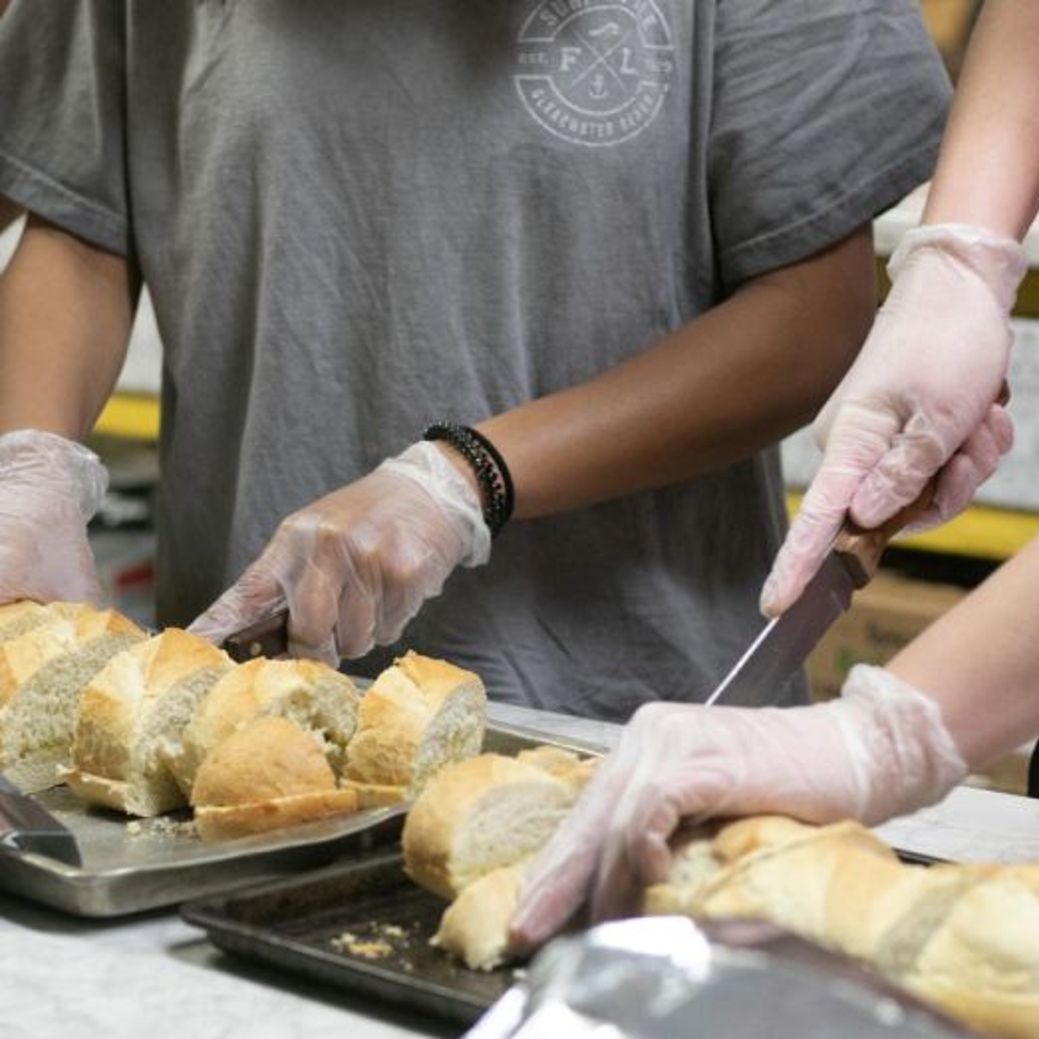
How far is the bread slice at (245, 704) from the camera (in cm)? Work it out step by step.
Opposite edges: (181, 739), (360, 697)
Real size: about 7.8 cm
Size in pixels = sqrt((360 - 181)^2 + (739 - 697)^2) = 184 px
Focal length: about 4290 px
Distance from the camera = focal length * real size / size in pixels = 4290 * 7.8 / 184 = 181.9 cm
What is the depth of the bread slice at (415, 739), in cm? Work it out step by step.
Opposite edges: (408, 653), (407, 800)
Real size: about 6.2 cm
Size in pixels = sqrt((408 - 407)^2 + (800 - 653)^2) = 147 px
Distance from the camera = focal length * real size / size in pixels = 4290 * 6.2 / 147 = 180.9 cm
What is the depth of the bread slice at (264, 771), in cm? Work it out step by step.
Opposite edges: (190, 794), (357, 794)
Real size: about 6.9 cm
Size in pixels = 357 - 190 = 167 px
Distance from the camera = focal length * real size / size in pixels = 4290 * 6.9 / 167 = 177.3 cm
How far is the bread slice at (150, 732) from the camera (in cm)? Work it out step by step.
Opposite edges: (178, 629), (113, 810)
Real size: about 8.2 cm
Size in pixels = sqrt((178 - 113)^2 + (810 - 629)^2) = 192 px
Distance from the camera = focal length * real size / size in pixels = 4290 * 8.2 / 192 = 183.2 cm
